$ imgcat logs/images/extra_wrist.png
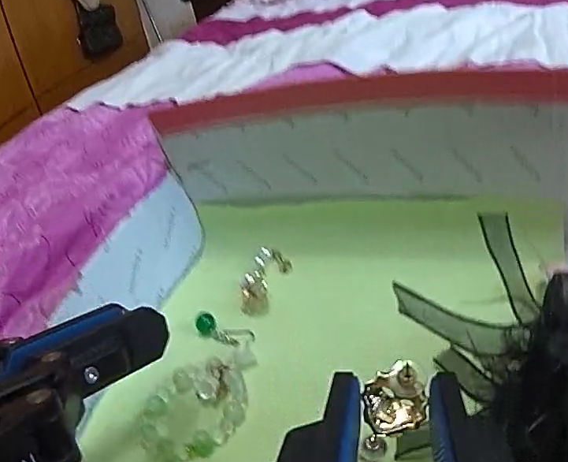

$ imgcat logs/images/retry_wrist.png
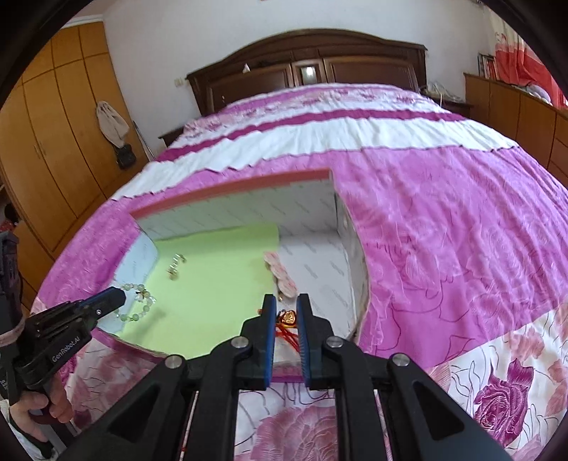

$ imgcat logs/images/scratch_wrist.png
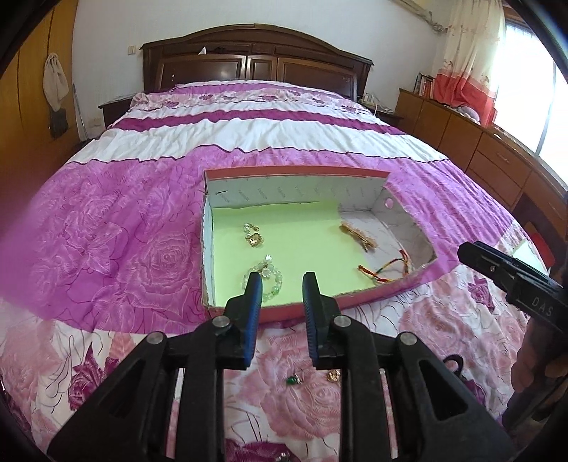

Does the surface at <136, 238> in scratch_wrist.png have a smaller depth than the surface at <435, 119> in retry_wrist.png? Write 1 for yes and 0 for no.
1
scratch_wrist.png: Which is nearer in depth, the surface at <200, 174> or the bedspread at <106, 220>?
The bedspread at <106, 220>.
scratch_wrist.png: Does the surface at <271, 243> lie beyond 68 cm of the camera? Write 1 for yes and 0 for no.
0
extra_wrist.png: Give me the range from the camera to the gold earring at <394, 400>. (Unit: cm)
Around 11.4 cm.
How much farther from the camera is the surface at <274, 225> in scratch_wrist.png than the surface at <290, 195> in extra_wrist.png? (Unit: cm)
6.2 cm.
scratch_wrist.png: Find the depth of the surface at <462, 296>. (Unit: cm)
Around 23.1 cm.
